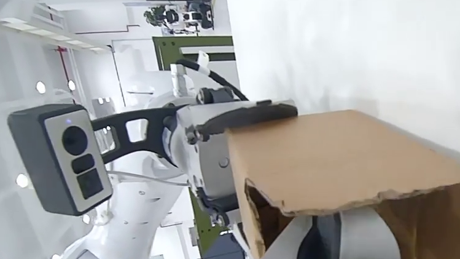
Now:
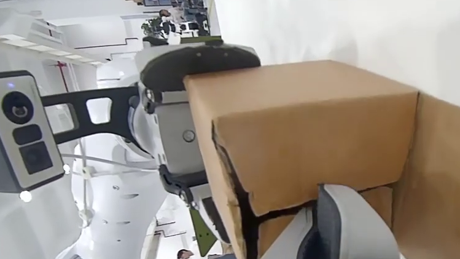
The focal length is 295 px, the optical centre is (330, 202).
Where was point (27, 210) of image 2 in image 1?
[22, 196]
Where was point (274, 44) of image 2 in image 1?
[292, 69]
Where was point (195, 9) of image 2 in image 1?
out of view
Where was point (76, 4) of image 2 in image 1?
out of view
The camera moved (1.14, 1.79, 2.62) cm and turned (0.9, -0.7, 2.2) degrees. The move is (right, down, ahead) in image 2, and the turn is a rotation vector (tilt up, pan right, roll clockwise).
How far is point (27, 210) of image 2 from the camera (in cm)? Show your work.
Same point in image 1: (22, 196)
Lens distortion: too large to triangulate
Depth: about 433.0 cm
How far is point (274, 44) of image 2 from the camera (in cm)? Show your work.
Same point in image 1: (292, 69)
Lens distortion: small
Corrected for the turn = (292, 69) rotated by (-0.9, 0.7, -2.2) degrees = (291, 76)
Parallax in y = 76 - 44 = 32 px
Pixels from centre = 76 - 202 = -126 px
Depth = (focal length * move down - pixels from centre * move ahead) / parallax = (295 * 1.79 - (-126) * 2.62) / 32 = (528.05 - (-330.12)) / 32 = 858.17 / 32 = 26.8 cm
